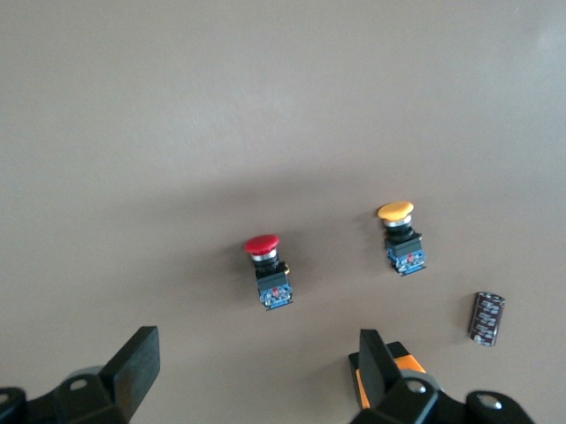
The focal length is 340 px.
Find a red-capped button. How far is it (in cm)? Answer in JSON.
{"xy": [262, 245], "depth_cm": 37.5}
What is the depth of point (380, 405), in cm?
9.7
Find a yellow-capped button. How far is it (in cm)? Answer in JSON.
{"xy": [393, 212], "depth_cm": 38.3}
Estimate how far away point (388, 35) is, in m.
0.37
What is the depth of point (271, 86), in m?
0.37
